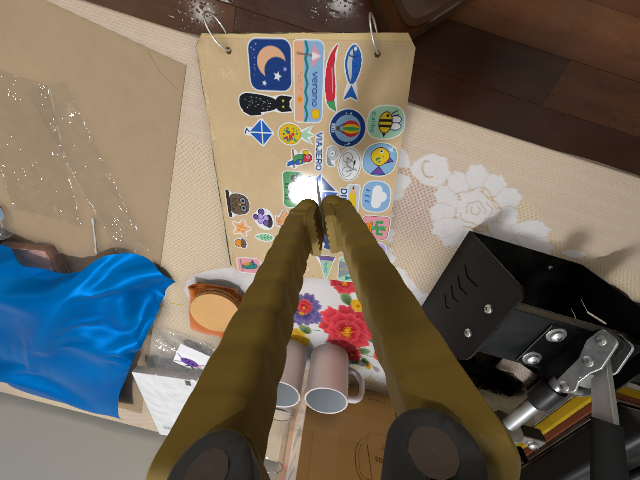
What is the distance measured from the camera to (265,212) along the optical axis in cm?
39.0

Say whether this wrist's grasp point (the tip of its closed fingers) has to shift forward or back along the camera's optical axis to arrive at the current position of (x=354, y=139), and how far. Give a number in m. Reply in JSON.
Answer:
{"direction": "forward", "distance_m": 0.096}

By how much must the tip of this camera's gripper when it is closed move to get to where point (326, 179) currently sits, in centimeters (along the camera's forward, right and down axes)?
(12.4, 0.7, -6.6)

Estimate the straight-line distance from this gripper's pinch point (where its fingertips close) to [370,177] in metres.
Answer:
0.150

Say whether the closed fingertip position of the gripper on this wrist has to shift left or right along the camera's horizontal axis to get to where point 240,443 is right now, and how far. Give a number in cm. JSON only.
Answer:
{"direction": "left", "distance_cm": 2.0}

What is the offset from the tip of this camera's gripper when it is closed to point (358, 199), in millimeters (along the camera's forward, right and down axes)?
(133, 52, -40)

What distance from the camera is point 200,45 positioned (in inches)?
11.83

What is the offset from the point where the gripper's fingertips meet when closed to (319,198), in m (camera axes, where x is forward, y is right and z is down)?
(0.007, -0.003, -0.021)

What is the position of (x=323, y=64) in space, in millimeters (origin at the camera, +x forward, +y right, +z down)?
(295, 4, -199)

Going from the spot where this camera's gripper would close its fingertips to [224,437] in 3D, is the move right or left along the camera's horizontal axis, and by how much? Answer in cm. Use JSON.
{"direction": "left", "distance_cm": 2.4}

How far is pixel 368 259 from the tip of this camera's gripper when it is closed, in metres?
0.110

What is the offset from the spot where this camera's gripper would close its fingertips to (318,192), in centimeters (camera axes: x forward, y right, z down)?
(0.5, -0.4, -2.6)

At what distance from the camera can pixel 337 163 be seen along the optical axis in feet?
1.134

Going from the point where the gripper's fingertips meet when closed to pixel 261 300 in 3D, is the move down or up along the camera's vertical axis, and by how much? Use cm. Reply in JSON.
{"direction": "down", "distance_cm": 4.3}

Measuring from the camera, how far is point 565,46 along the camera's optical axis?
2.778ft

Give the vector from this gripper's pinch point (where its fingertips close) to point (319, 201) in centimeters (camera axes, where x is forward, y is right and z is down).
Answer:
(-0.2, -0.3, -1.7)
